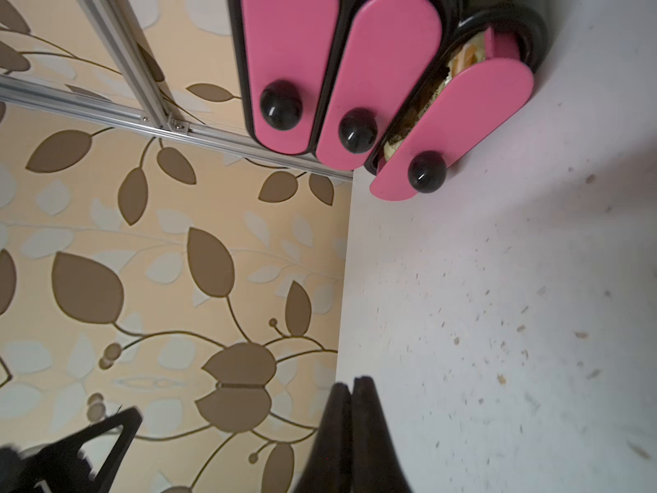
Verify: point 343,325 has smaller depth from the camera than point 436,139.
no
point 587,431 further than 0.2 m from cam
no
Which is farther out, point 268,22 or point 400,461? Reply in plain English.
Point 400,461 is the farther one.
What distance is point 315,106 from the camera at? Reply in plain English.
It's about 0.184 m away.
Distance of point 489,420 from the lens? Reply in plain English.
0.165 m from the camera.
